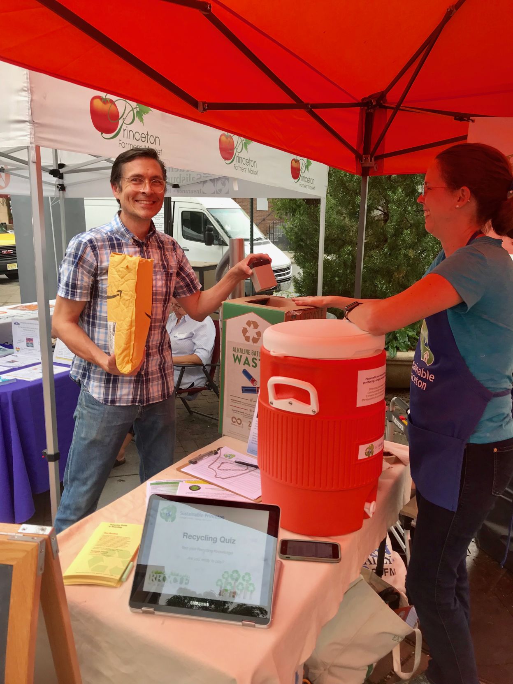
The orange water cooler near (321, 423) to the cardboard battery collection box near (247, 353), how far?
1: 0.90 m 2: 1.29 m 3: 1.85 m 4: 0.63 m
4: 0.63 m
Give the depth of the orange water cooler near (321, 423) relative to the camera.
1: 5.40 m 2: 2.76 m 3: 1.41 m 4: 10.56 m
3: 1.41 m
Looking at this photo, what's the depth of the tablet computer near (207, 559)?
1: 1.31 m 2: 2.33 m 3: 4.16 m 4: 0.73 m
1: 1.31 m
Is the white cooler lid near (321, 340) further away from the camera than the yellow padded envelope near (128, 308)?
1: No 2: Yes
1: No
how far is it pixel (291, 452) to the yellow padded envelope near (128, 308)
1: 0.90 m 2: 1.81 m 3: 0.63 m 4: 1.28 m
3: 0.63 m
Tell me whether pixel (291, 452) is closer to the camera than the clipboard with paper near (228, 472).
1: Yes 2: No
1: Yes
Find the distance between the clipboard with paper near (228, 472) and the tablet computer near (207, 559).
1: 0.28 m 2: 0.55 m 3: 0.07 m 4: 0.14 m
2: 0.55 m
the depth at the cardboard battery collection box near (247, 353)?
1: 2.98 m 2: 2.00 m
2: 2.00 m
